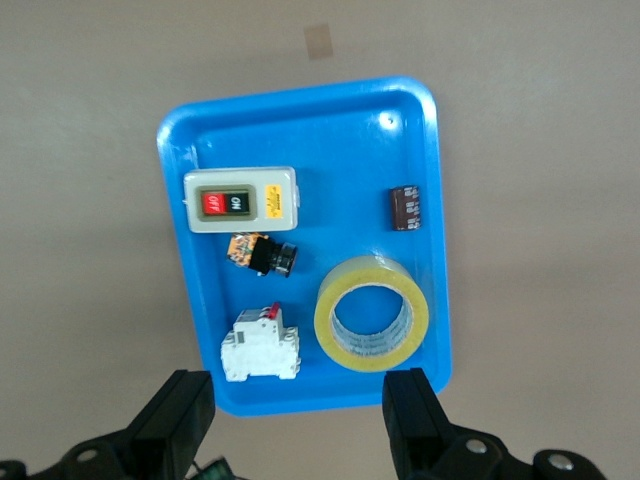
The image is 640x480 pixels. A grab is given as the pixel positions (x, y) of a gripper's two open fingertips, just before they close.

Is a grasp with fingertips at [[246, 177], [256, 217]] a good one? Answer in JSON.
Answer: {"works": false, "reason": "too_narrow"}

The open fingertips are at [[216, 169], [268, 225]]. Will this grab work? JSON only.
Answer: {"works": false, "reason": "too_narrow"}

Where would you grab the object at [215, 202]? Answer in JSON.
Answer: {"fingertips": [[244, 155], [249, 237]]}

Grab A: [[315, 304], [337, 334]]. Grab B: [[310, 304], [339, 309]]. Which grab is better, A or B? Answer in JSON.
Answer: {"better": "B", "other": "too_narrow"}

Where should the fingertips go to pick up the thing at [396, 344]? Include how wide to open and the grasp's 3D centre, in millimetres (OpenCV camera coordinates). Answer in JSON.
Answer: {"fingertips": [[307, 323], [345, 315]], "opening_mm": 42, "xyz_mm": [3, 80, 412]}

